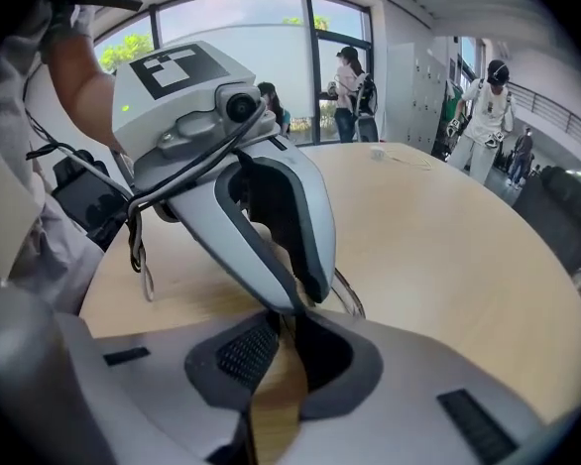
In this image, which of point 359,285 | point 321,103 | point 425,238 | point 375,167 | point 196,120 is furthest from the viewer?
point 321,103

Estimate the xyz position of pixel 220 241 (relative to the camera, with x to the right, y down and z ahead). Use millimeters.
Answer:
(-43, 6, 88)

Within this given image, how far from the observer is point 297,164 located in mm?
111

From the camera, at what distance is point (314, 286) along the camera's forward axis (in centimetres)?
9.6

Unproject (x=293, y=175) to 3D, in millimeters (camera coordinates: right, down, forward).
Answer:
(3, -42, 107)

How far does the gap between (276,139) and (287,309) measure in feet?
0.430

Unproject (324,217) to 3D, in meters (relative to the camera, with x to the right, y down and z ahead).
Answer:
(0.024, -0.010, 0.104)

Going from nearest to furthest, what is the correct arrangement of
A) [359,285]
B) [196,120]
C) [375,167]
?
1. [196,120]
2. [359,285]
3. [375,167]

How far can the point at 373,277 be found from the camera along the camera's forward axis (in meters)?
0.125

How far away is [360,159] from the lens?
1.116 ft

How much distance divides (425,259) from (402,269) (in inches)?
1.52

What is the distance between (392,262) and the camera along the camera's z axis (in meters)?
0.133

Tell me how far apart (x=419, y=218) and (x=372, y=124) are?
184.5 centimetres

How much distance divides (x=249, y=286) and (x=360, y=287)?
9.3 cm

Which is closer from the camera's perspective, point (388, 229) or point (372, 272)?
point (372, 272)

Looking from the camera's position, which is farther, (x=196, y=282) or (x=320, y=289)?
(x=196, y=282)

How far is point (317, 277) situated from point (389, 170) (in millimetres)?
331

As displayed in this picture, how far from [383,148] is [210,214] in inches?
22.52

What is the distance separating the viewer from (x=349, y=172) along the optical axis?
0.284 metres

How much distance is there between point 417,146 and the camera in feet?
5.229

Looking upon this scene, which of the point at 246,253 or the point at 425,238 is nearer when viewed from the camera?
the point at 246,253

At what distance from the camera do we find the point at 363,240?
0.157 m

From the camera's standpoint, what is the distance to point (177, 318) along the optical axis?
100mm
